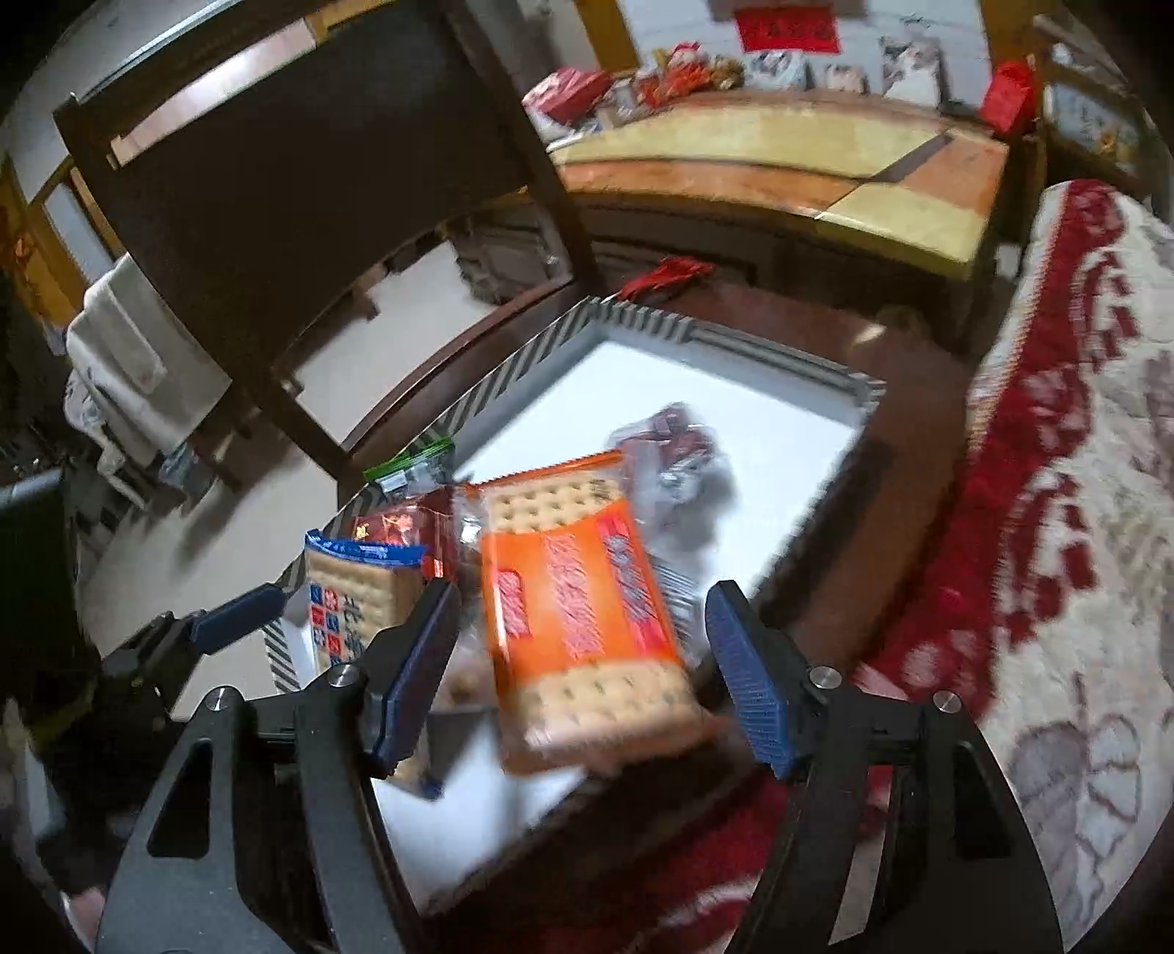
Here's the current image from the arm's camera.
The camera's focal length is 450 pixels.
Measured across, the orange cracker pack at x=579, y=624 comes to 2.3 inches.
